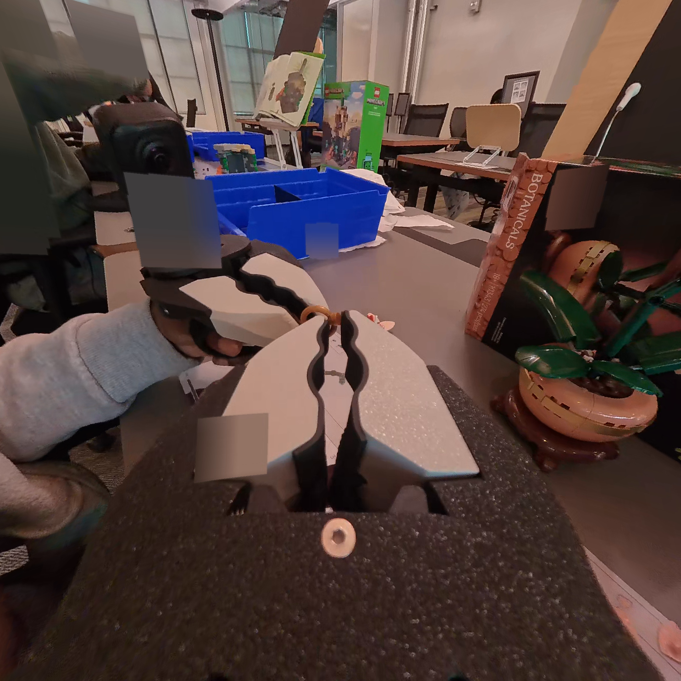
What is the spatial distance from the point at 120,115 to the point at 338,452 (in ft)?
0.812

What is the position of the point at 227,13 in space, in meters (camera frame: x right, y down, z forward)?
(-1.966, -5.713, 4.989)

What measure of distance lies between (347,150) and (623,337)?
89.8 cm

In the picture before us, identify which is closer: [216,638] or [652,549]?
[216,638]

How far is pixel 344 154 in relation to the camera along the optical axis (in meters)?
0.873

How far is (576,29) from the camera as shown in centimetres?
323.5

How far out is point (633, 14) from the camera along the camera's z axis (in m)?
0.271

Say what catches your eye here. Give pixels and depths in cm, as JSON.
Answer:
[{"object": "blue bin", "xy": [313, 206], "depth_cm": 45.5}, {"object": "instruction booklet", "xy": [333, 387], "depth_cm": 28.3}]

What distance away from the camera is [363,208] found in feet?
1.708

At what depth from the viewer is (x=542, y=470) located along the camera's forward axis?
21.8cm

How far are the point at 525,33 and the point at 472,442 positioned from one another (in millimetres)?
5565

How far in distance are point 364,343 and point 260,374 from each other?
39mm

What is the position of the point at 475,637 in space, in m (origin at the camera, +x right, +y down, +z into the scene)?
(0.019, 0.041, 0.039)

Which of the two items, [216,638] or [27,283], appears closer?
[216,638]

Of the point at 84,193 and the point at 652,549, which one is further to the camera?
the point at 84,193

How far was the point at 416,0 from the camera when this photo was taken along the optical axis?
4197mm

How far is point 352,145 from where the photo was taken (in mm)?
839

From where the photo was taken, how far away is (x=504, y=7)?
3.556m
